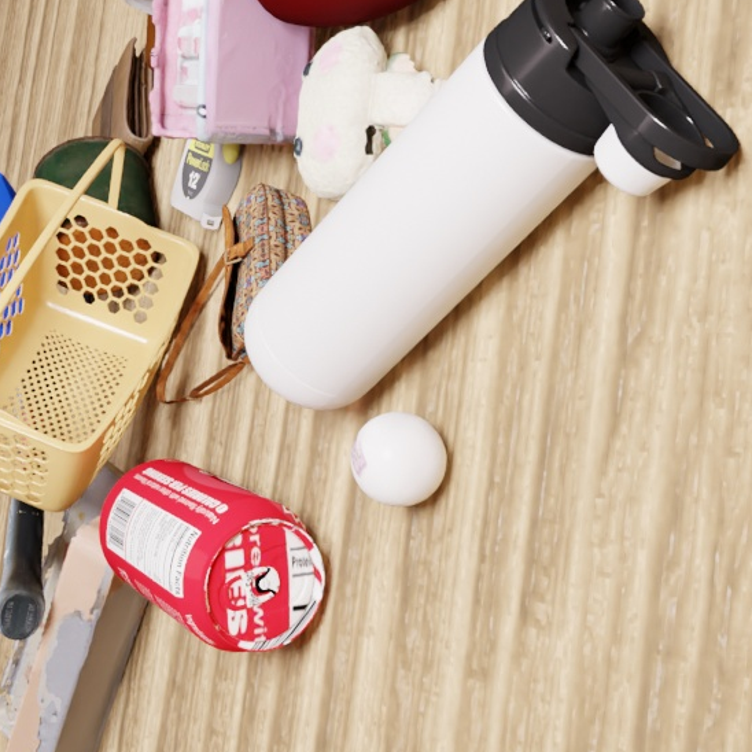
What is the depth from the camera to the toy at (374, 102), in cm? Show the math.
Edge pixels: (409, 56), (303, 181)
Actual size across the view ≈ 8.1 cm
Apparent size = √((409 - 303)² + (181 - 56)²) = 164 px
Focal length ≈ 1260 px
Distance = focal length × actual size / apparent size = 1260 × 8.1 / 164 = 62.2 cm
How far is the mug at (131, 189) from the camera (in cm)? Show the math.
Edge pixels: (35, 166), (158, 217)
Actual size across the view ≈ 9.5 cm
Apparent size = √((158 - 35)² + (217 - 166)²) = 133 px
Distance = focal length × actual size / apparent size = 1260 × 9.5 / 133 = 90.0 cm
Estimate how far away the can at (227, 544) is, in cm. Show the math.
Edge pixels: (116, 480), (309, 625)
Actual size across the view ≈ 12.3 cm
Apparent size = √((309 - 116)² + (625 - 480)²) = 241 px
Distance = focal length × actual size / apparent size = 1260 × 12.3 / 241 = 64.3 cm
